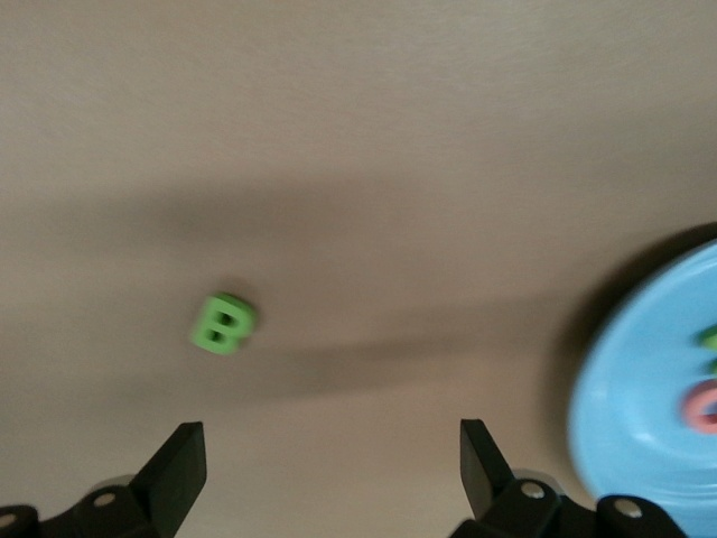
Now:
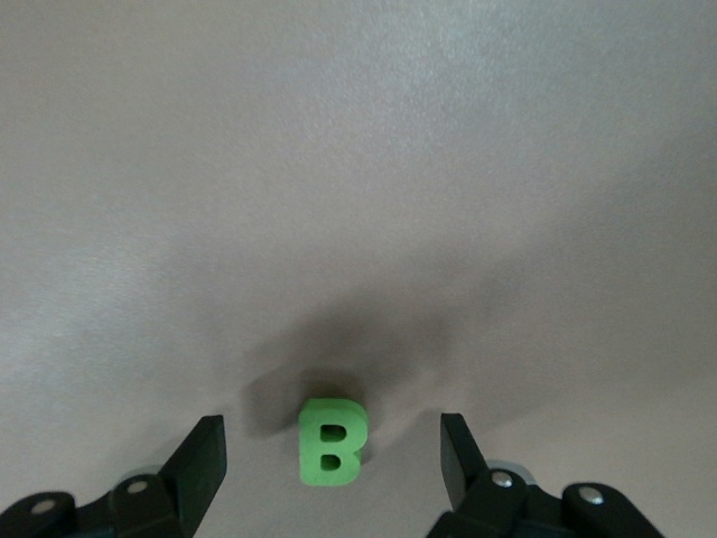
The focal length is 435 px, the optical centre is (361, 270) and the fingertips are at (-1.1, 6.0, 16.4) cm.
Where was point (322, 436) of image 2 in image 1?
[214, 318]
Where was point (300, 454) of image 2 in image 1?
[195, 322]
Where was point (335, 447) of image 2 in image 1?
[221, 328]
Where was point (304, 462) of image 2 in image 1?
[195, 328]
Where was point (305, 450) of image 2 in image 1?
[199, 321]
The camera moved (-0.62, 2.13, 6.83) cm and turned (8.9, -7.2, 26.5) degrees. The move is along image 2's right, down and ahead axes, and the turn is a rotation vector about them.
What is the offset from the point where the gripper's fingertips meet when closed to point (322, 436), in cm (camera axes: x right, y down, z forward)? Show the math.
Match in image 1: (214, 318)
Lens distortion: small
Corrected for the turn = (214, 318) rotated by (-8.9, 7.2, -26.5) degrees = (319, 433)
Disparity in x = 319 - 322 = -3 px, too small to triangulate
Depth ≈ 15.9 cm
Right of the camera = (x - centre x) × depth / focal length = (322 - 361) × 15.9 / 435 = -1.4 cm
Down from the camera = (y - centre y) × depth / focal length = (436 - 270) × 15.9 / 435 = 6.1 cm
From the fingertips = (right, down, depth) - fingertips = (-1.4, 6.1, 15.9) - (-1.1, 6.0, 16.4) = (-0.3, 0.1, -0.5) cm
Would closing now pinch that exact spot? yes
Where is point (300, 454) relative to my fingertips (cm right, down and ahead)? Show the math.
Match in image 1: (195, 322)
Lens distortion: small
Corrected for the turn = (195, 322) rotated by (-8.9, 7.2, -26.5) degrees = (303, 445)
Disparity in y = 445 - 454 = -9 px, too small to triangulate
Depth ≈ 15.9 cm
Right of the camera = (x - centre x) × depth / focal length = (300 - 361) × 15.9 / 435 = -2.2 cm
Down from the camera = (y - centre y) × depth / focal length = (454 - 270) × 15.9 / 435 = 6.7 cm
From the fingertips = (right, down, depth) - fingertips = (-2.2, 6.7, 15.9) - (-1.1, 6.0, 16.4) = (-1.1, 0.7, -0.5) cm
Would closing now pinch that exact spot? yes
